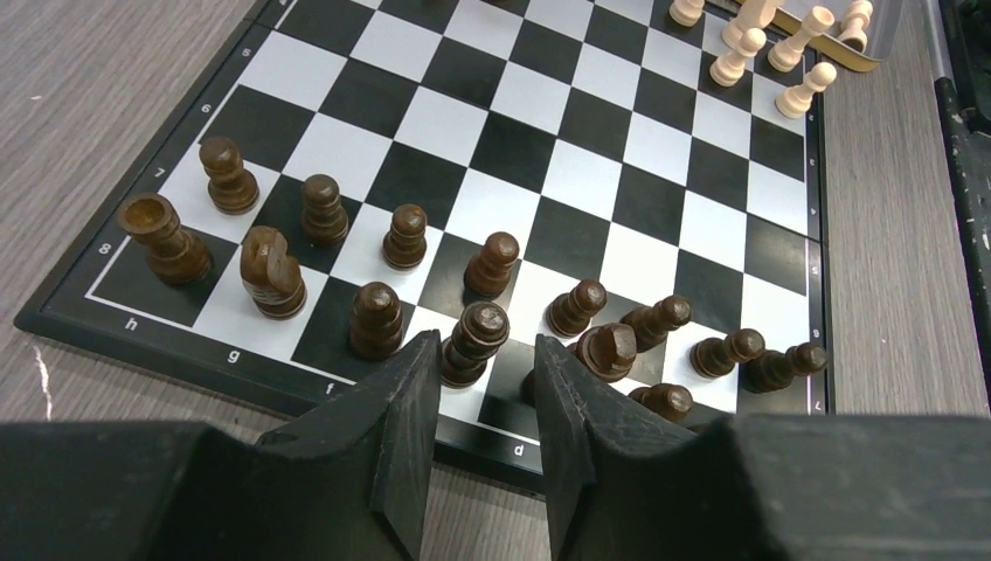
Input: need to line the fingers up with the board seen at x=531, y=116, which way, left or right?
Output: right
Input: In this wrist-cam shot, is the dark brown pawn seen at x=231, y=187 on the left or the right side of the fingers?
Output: left
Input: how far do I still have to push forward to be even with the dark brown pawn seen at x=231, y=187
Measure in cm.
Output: 4.8 cm
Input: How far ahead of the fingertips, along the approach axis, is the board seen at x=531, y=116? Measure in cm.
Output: 11.8 cm
